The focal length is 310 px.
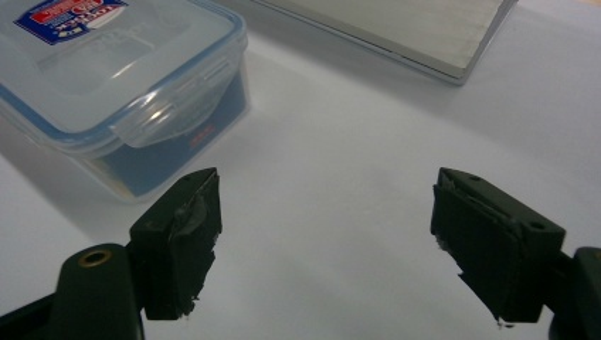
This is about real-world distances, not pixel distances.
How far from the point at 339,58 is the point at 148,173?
177mm

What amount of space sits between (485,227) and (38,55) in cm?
21.1

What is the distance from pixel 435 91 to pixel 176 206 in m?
0.224

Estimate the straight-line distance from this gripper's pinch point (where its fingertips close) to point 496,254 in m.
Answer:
0.056

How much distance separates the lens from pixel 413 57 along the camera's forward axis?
25.1cm

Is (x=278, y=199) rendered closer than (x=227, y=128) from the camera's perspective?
Yes

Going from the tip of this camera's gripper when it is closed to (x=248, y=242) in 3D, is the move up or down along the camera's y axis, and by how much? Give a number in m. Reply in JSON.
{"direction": "down", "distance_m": 0.033}

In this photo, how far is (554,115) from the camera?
0.223 m

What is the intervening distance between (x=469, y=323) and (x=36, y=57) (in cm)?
25.6

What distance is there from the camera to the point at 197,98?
16.0 centimetres

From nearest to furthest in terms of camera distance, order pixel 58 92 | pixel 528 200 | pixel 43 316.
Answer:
pixel 43 316 < pixel 58 92 < pixel 528 200

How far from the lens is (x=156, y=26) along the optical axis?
0.171 metres

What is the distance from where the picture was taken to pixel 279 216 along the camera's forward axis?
0.183 m

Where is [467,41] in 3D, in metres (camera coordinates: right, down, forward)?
(0.140, -0.108, 0.255)

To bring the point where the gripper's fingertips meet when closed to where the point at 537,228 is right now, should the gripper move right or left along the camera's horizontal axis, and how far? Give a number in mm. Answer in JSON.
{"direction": "right", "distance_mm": 42}

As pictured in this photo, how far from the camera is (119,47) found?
6.32 inches

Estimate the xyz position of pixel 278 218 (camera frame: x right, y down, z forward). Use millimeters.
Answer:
(-12, 28, 182)

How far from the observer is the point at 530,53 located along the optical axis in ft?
0.858

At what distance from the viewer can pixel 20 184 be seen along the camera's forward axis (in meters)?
0.196

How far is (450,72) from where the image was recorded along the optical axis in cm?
24.1

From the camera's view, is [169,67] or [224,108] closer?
[169,67]

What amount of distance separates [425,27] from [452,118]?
9.6 centimetres

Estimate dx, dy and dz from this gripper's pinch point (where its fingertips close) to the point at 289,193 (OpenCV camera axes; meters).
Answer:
(-0.015, 0.006, 0.079)

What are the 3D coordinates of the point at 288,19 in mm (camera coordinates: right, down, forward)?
(-10, -147, 296)

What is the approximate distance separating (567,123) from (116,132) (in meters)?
0.286

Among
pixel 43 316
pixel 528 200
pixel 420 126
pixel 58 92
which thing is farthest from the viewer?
pixel 420 126

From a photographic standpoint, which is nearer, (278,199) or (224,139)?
(278,199)
